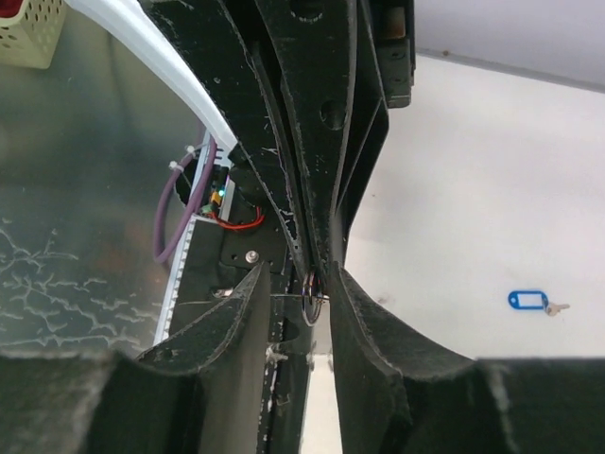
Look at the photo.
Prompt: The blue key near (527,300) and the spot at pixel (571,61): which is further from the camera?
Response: The spot at pixel (571,61) is more distant.

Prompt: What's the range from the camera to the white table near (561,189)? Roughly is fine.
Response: Looks like 21 in.

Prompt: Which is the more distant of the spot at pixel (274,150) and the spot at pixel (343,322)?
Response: That would be the spot at pixel (274,150).

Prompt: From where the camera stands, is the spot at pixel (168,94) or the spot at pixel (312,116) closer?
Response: Closer: the spot at pixel (312,116)

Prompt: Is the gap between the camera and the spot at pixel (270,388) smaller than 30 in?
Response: yes

